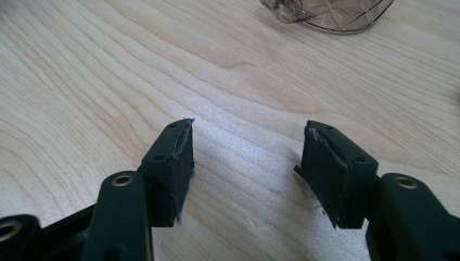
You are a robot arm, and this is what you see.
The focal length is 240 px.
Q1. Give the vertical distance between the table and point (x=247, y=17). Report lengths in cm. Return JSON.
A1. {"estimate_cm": 0}

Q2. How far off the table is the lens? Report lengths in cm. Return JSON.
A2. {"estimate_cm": 10}

